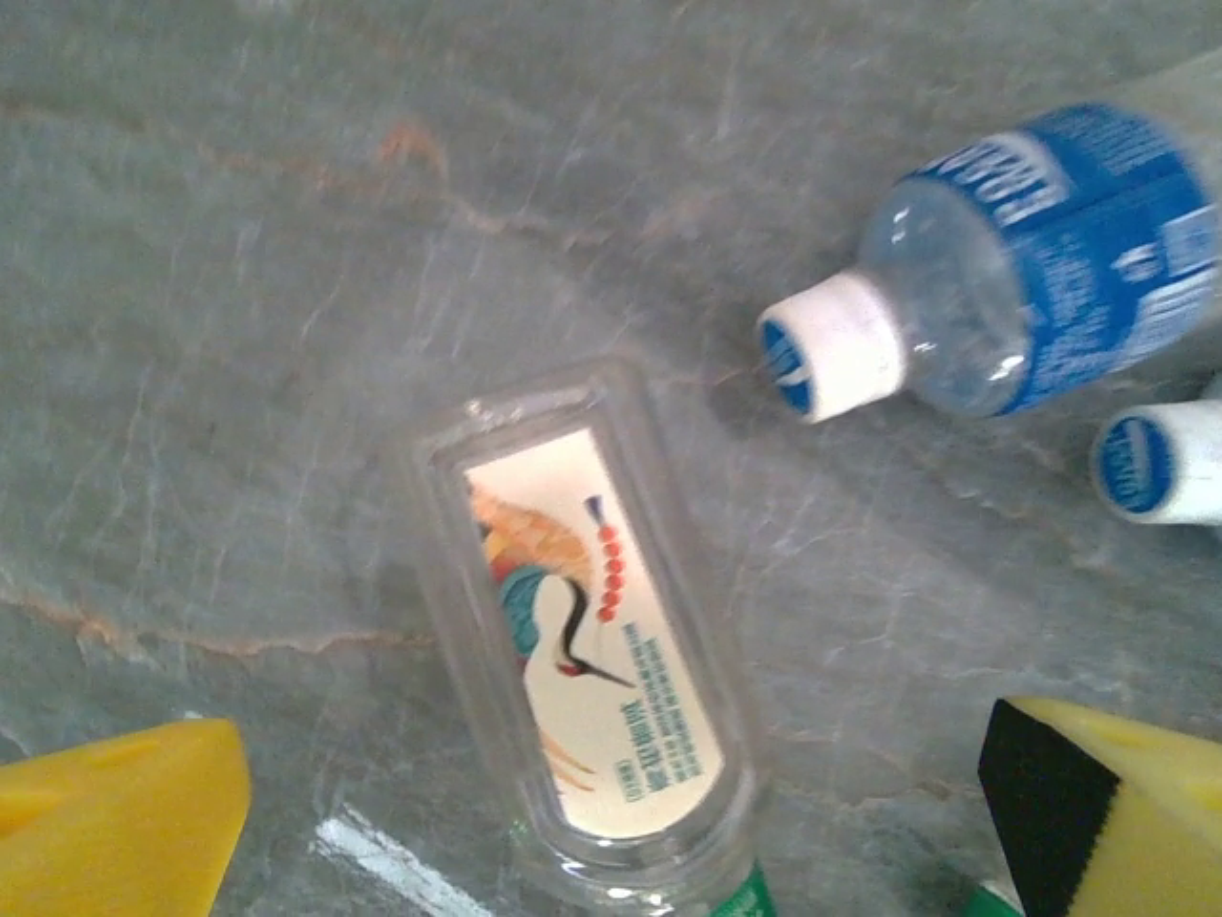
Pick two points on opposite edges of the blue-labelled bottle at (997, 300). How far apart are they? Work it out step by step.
True size: about 6.0 cm
Endpoints: (937, 160), (1042, 402)
Size in the image = sqrt((1042 - 937)^2 + (402 - 160)^2) = 264 px
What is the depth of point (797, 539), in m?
0.209
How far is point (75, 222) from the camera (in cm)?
19.4
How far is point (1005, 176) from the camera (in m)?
0.158
